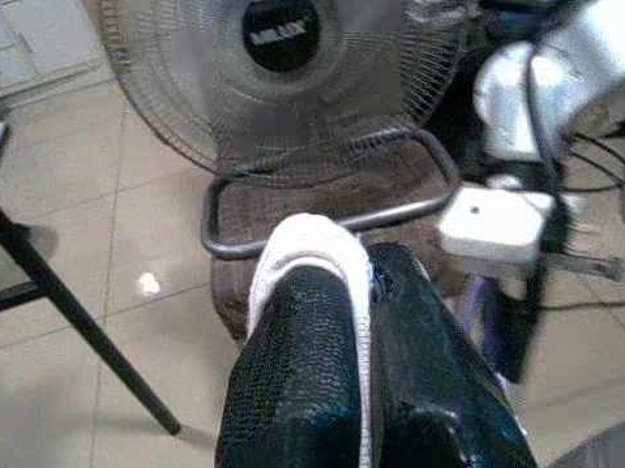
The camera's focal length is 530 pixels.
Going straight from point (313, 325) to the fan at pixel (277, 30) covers 656 mm.
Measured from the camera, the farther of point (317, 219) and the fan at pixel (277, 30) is the fan at pixel (277, 30).
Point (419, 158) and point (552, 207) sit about 661 mm from each other.
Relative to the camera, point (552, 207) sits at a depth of 298 mm.
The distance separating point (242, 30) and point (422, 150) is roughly 421 mm.
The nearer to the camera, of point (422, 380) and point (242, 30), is point (422, 380).
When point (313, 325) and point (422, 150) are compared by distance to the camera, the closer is point (313, 325).
